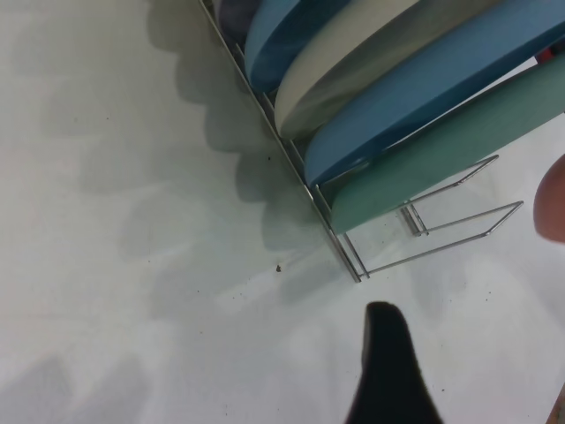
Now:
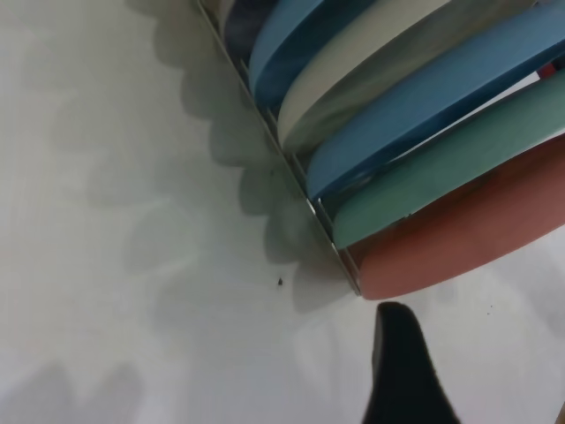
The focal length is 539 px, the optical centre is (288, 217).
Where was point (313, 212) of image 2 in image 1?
[311, 198]
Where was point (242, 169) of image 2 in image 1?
[239, 154]
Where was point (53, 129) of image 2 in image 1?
[45, 116]
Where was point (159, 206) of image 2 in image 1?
[154, 193]
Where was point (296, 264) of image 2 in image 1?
[293, 251]
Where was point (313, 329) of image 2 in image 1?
[312, 316]
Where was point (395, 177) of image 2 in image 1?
[394, 162]
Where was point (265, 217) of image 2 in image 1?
[262, 204]
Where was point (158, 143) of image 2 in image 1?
[153, 130]
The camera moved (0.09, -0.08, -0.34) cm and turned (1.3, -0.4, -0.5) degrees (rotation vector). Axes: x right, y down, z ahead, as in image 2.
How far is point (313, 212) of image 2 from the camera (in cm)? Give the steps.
Same point in image 1: (311, 198)
Lens distortion: small
With the camera's turn undone = (311, 198) rotated by (-1.3, 0.4, 0.5) degrees = (315, 210)
Shift in x = 315 - 313 = 2 px, too small to triangulate
Depth by eye ≈ 36.4 cm
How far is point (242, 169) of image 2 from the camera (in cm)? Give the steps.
Same point in image 1: (239, 154)
Lens distortion: small
With the camera's turn undone = (239, 154) rotated by (-1.3, 0.4, 0.5) degrees = (243, 166)
Shift in y = 166 - 169 = -3 px, too small to triangulate
Depth by eye ≈ 34.1 cm
